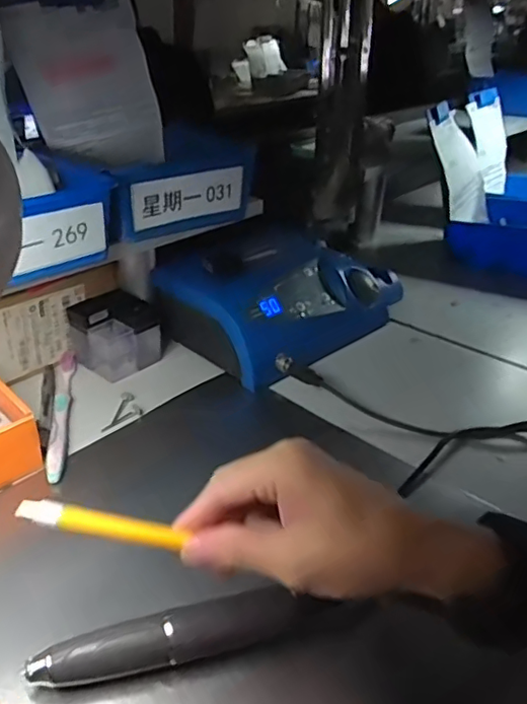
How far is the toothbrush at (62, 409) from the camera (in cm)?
52.4
